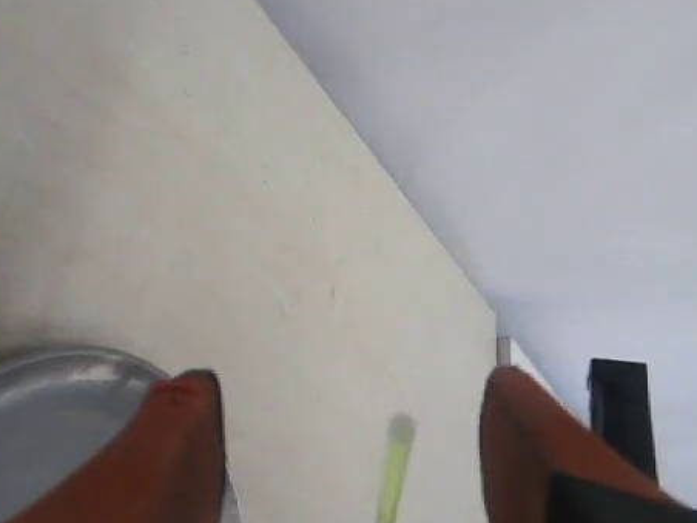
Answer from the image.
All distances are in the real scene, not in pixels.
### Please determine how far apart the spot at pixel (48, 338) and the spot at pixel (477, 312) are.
about 76.8 centimetres

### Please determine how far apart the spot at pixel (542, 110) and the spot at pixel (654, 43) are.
about 12.5 centimetres

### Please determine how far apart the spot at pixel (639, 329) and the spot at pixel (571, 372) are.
about 17.8 centimetres

